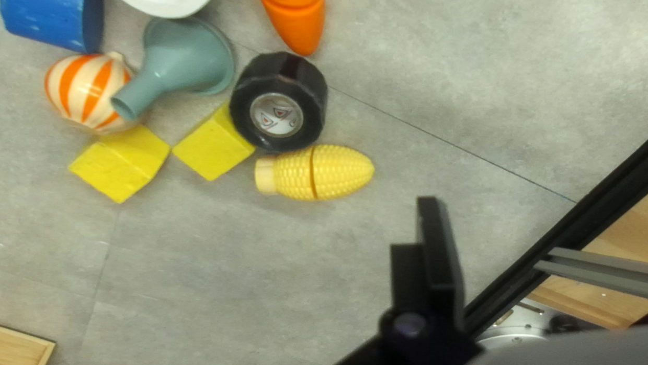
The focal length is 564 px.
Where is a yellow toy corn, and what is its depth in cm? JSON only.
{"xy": [315, 173], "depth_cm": 36.2}
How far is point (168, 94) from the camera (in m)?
0.358
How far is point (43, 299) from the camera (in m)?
0.514
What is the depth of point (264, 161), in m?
0.371
